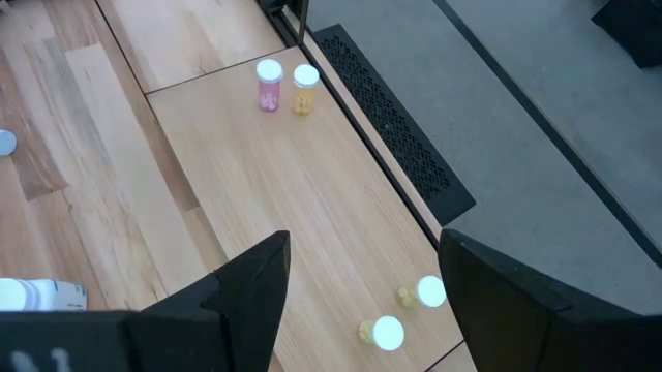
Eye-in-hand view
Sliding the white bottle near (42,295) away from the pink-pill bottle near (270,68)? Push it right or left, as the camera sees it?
Left

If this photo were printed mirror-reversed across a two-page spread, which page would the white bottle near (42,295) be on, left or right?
Right

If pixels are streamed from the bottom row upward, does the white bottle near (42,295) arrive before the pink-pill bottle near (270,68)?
Yes

